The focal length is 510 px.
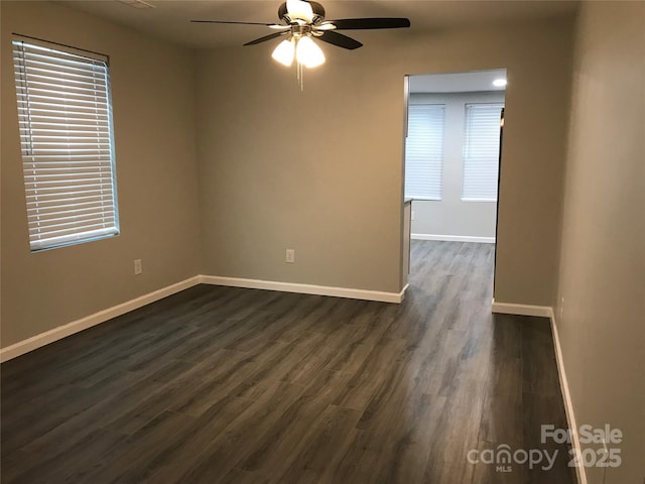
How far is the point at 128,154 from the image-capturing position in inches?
170

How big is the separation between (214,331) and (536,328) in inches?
99.4

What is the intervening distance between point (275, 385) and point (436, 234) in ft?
18.3

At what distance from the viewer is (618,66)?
1801mm

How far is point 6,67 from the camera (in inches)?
128

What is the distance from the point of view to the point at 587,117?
105 inches

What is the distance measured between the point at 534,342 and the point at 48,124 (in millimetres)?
3805

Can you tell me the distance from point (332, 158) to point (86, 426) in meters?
3.01

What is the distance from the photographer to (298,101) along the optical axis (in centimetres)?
475

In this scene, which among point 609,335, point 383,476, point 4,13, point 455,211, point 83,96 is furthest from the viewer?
point 455,211

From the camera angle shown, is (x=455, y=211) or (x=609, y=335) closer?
(x=609, y=335)

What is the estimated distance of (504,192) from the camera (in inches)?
166

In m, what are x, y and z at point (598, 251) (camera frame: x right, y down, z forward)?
(1.11, 0.04, 2.04)

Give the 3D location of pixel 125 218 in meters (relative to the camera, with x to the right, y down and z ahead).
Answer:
(-1.68, -0.20, 4.32)

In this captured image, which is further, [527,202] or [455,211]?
[455,211]

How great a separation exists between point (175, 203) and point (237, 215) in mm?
615

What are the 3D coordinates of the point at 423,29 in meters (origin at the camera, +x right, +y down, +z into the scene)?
(0.83, -1.74, 4.16)

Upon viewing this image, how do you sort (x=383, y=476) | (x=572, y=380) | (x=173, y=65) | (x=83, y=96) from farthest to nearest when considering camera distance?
1. (x=173, y=65)
2. (x=83, y=96)
3. (x=572, y=380)
4. (x=383, y=476)

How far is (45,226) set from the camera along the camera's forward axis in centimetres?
362

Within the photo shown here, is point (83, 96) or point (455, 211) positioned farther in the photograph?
point (455, 211)

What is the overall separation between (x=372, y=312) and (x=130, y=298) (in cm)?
212

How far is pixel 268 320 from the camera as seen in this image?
13.9ft

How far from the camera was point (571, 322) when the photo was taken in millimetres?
2768
